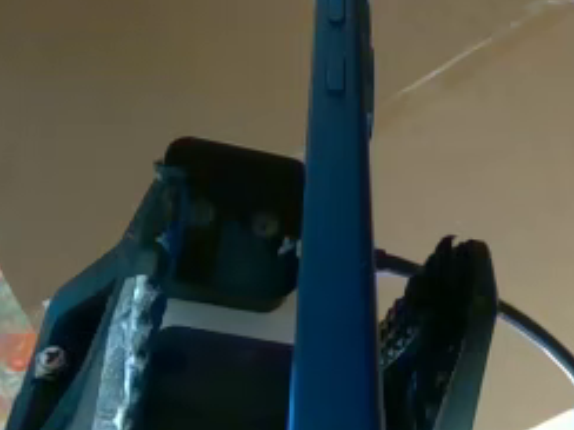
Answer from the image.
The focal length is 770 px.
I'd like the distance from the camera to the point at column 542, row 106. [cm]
76.4 cm or so.
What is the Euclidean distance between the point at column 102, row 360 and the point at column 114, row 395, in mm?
Close to 7 mm.
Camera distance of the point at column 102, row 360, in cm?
Roughly 12.7 cm.
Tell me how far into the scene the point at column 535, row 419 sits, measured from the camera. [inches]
Close to 32.4 in.
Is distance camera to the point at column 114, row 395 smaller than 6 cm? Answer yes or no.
No.
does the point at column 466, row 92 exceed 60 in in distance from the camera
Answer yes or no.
No.
